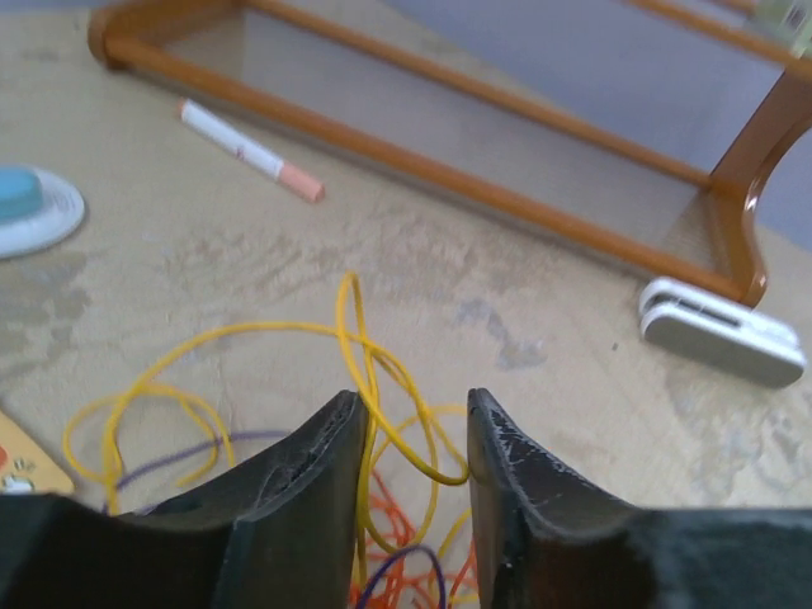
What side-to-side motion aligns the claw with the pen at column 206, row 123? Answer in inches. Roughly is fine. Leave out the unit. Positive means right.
-6
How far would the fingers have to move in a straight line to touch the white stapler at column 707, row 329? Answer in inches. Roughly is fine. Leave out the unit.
10
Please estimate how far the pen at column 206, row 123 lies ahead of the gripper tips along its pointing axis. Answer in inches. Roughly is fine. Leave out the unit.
10
